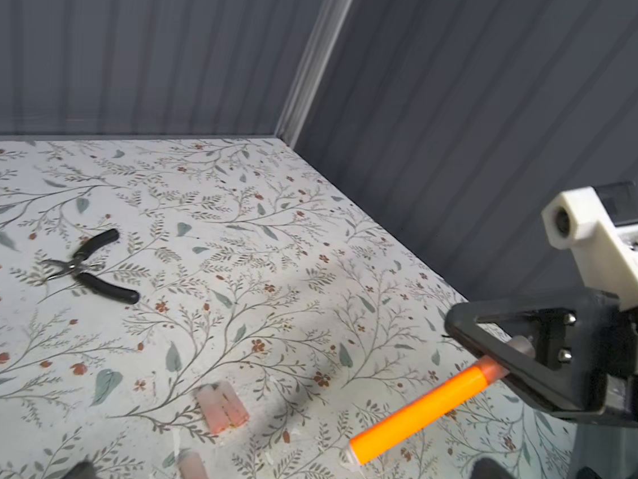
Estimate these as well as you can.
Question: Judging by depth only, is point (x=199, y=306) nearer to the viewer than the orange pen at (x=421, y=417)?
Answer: No

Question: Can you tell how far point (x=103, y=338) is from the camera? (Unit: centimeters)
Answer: 31.8 cm

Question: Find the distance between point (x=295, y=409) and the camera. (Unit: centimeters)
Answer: 35.6 cm

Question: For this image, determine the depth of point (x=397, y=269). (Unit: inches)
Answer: 25.5 in

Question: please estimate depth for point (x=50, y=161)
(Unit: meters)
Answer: 0.462 m

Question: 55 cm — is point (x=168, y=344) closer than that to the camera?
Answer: Yes

